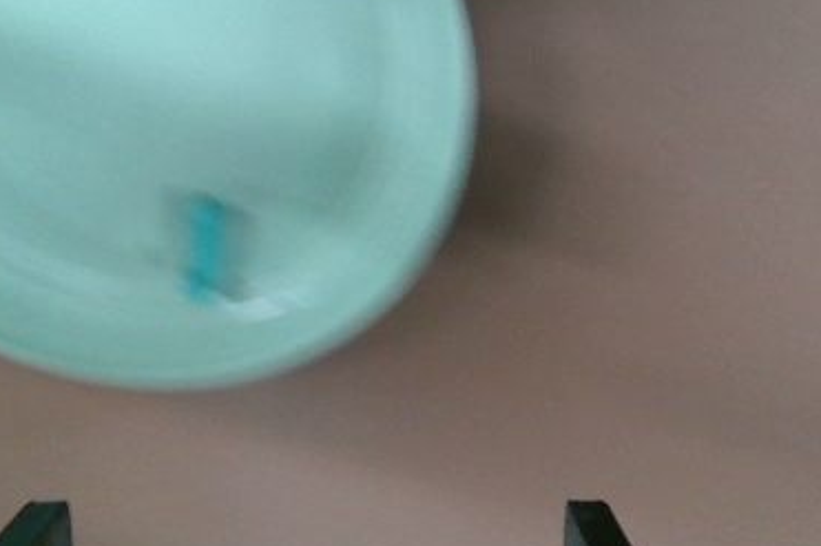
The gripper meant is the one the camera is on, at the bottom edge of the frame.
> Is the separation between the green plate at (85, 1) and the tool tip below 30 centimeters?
yes
